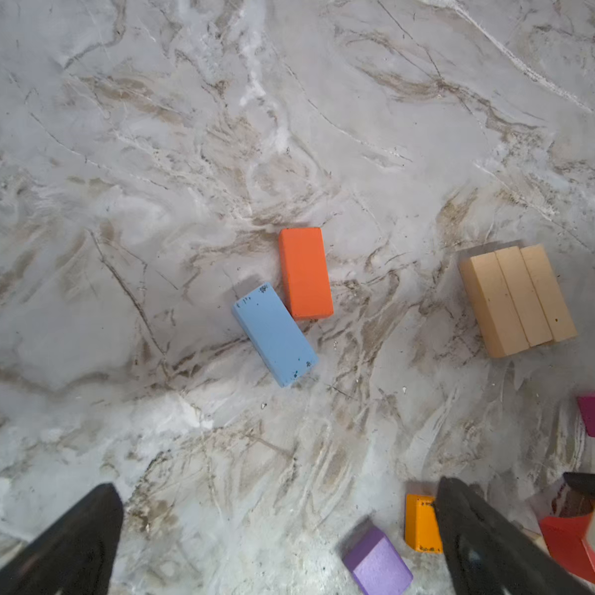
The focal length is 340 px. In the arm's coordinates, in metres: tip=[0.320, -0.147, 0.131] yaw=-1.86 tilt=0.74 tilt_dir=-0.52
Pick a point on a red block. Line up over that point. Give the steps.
Red block: pixel (565, 531)
Going straight down, the gripper lands at: (237, 451)
Offset right in the image ≈ 0.220 m
Offset up in the image ≈ -0.052 m
Image right, in the arm's axes = (cos(yaw), sin(yaw)) = (cos(-1.86), sin(-1.86)) = (-0.285, -0.958)
Image up, in the arm's axes = (-sin(yaw), cos(yaw)) = (0.958, -0.285)
Move = offset right × image right + offset up × image up = 0.220 × (-0.285, -0.958) + (-0.052) × (0.958, -0.285) = (-0.113, -0.196) m
Goal = tip + move = (0.320, -0.147) + (-0.113, -0.196) = (0.207, -0.343) m
Distance to move = √((-0.113)² + (-0.196)²) = 0.226 m
Lined up before moving (within 0.02 m)? 0.226 ≥ 0.02, so no
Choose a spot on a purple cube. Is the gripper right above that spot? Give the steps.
Purple cube: pixel (377, 566)
Going straight down, the gripper lands at: (237, 451)
Offset right in the image ≈ 0.084 m
Offset up in the image ≈ -0.062 m
Image right, in the arm's axes = (cos(yaw), sin(yaw)) = (cos(-1.86), sin(-1.86)) = (-0.285, -0.958)
Image up, in the arm's axes = (-sin(yaw), cos(yaw)) = (0.958, -0.285)
Move = offset right × image right + offset up × image up = 0.084 × (-0.285, -0.958) + (-0.062) × (0.958, -0.285) = (-0.083, -0.063) m
Goal = tip + move = (0.320, -0.147) + (-0.083, -0.063) = (0.237, -0.210) m
Distance to move = √((-0.083)² + (-0.063)²) = 0.104 m
Lined up (within 0.02 m)? 0.104 ≥ 0.02, so no
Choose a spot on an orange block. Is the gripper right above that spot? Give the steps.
Orange block: pixel (301, 242)
Going straight down, the gripper lands at: (237, 451)
Offset right in the image ≈ 0.040 m
Offset up in the image ≈ 0.129 m
Image right, in the arm's axes = (cos(yaw), sin(yaw)) = (cos(-1.86), sin(-1.86)) = (-0.285, -0.958)
Image up, in the arm's axes = (-sin(yaw), cos(yaw)) = (0.958, -0.285)
Move = offset right × image right + offset up × image up = 0.040 × (-0.285, -0.958) + 0.129 × (0.958, -0.285) = (0.112, -0.075) m
Goal = tip + move = (0.320, -0.147) + (0.112, -0.075) = (0.432, -0.222) m
Distance to move = √(0.112² + (-0.075)²) = 0.135 m
Lined up (within 0.02 m)? 0.135 ≥ 0.02, so no
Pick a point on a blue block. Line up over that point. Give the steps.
Blue block: pixel (274, 333)
Going straight down, the gripper lands at: (237, 451)
Offset right in the image ≈ 0.022 m
Offset up in the image ≈ 0.068 m
Image right, in the arm's axes = (cos(yaw), sin(yaw)) = (cos(-1.86), sin(-1.86)) = (-0.285, -0.958)
Image up, in the arm's axes = (-sin(yaw), cos(yaw)) = (0.958, -0.285)
Move = offset right × image right + offset up × image up = 0.022 × (-0.285, -0.958) + 0.068 × (0.958, -0.285) = (0.059, -0.040) m
Goal = tip + move = (0.320, -0.147) + (0.059, -0.040) = (0.379, -0.187) m
Distance to move = √(0.059² + (-0.040)²) = 0.071 m
Lined up before moving (within 0.02 m)? 0.071 ≥ 0.02, so no
